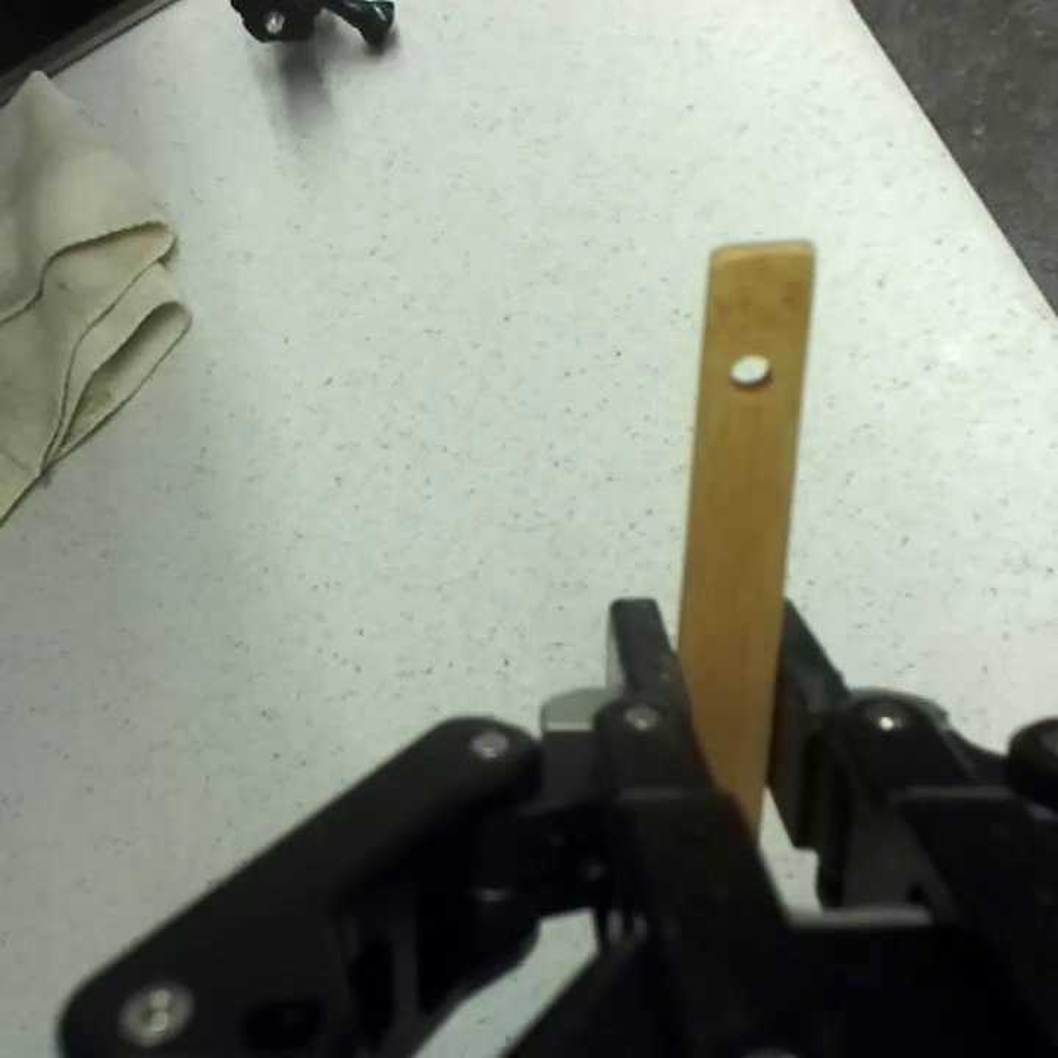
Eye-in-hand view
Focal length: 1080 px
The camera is 12.0 inches above the work surface.
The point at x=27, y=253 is 0.7 inches above the work surface.
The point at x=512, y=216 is 0.0 inches above the work surface.
